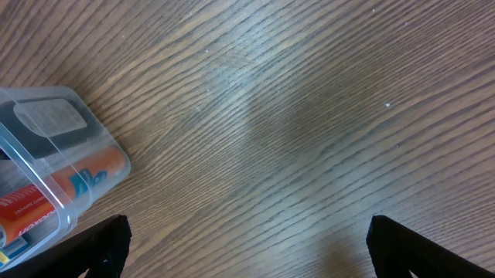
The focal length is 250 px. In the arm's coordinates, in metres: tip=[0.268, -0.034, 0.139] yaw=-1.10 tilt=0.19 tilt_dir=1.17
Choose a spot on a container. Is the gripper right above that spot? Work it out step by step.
Container: pixel (64, 161)
Where the gripper would land: (265, 130)
Gap right in the picture ≈ -0.159 m
Gap up in the picture ≈ -0.015 m
Picture right, in the arm's axes = (cos(yaw), sin(yaw)) = (cos(-1.10), sin(-1.10)) = (0.454, -0.891)
Picture up, in the arm's axes = (-sin(yaw), cos(yaw)) = (0.891, 0.454)
Move = gap right × picture right + gap up × picture up = -0.159 × (0.454, -0.891) + (-0.015) × (0.891, 0.454) = (-0.086, 0.135) m
New position = tip + move = (0.268, -0.034) + (-0.086, 0.135) = (0.182, 0.101) m
Distance to move = √((-0.086)² + 0.135²) = 0.160 m
Lined up (within 0.02 m)? 0.160 ≥ 0.02, so no
